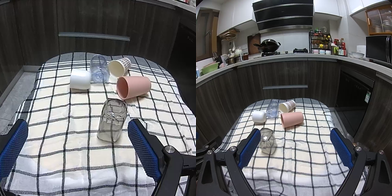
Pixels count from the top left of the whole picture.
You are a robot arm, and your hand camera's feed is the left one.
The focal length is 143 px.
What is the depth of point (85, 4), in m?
0.932
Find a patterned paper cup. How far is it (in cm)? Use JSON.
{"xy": [119, 67], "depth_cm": 50.5}
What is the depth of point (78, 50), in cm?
117.2
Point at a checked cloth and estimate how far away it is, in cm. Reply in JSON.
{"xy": [70, 147], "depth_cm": 31.2}
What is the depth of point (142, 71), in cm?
57.8
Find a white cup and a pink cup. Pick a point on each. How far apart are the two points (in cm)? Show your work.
White cup: pixel (80, 78), depth ≈ 44.4 cm
Pink cup: pixel (134, 87), depth ≈ 41.0 cm
Difference across the image ≈ 16.6 cm
Depth difference = 44.4 - 41.0 = 3.4 cm
Straight-line distance = sqrt(difference across the image^2 + depth difference^2) = sqrt(16.6^2 + 3.4^2) = 16.9 cm
